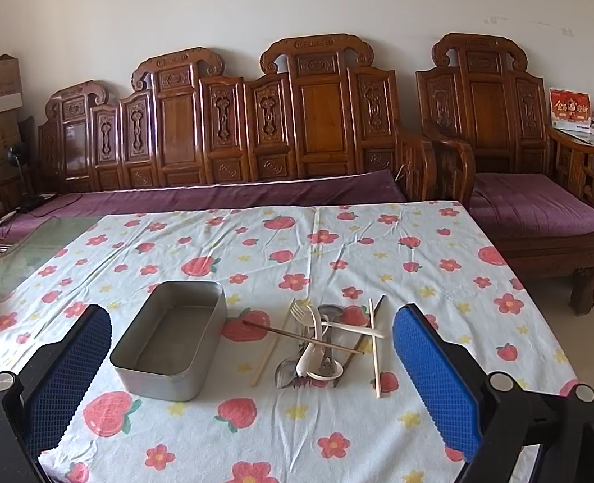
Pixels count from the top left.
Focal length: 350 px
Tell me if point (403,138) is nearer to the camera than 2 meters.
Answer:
Yes
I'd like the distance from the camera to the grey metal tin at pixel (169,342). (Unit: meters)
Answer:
Roughly 0.498 meters.
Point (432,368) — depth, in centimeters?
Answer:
Close to 9.3 centimeters.
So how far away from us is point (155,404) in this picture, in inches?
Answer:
It's about 15.4 inches away.
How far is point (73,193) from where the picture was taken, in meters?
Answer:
Maybe 1.703 meters.
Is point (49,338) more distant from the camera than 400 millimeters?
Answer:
Yes
